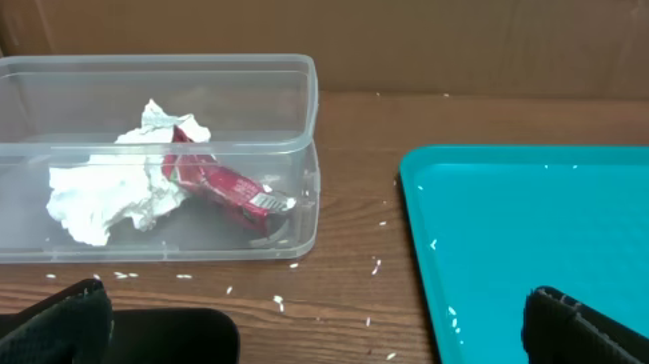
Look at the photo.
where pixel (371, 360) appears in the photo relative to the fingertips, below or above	below
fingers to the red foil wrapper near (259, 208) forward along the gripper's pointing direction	19 cm
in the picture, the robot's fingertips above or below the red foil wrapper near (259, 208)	below
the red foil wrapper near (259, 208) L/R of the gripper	left
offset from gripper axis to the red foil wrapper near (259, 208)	4 cm left, 10 cm down
